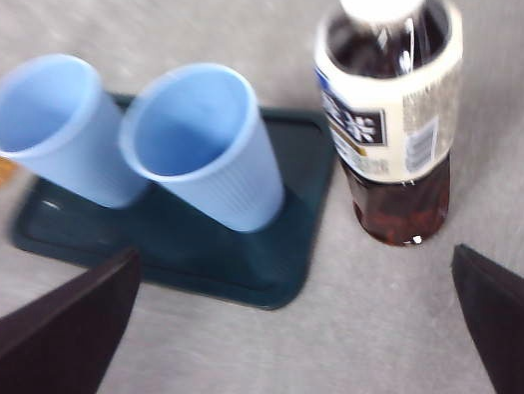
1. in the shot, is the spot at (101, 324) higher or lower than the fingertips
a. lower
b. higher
a.
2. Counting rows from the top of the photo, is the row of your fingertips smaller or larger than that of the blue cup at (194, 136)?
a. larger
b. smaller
a.
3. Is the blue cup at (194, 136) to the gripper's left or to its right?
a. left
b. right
a.
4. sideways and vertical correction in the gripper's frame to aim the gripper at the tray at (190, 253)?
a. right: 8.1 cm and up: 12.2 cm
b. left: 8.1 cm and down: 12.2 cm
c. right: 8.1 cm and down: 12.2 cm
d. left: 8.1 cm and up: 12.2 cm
b.
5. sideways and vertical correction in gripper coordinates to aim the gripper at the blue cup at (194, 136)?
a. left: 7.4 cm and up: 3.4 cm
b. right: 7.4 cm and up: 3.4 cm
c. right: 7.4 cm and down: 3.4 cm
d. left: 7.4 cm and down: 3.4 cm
d.
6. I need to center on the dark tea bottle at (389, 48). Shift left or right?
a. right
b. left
a.
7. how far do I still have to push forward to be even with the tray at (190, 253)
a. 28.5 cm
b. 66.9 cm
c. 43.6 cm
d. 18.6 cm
d.
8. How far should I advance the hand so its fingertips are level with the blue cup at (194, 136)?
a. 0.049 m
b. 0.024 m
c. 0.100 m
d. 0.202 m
d.
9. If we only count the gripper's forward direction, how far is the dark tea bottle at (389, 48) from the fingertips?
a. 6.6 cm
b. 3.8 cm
a.
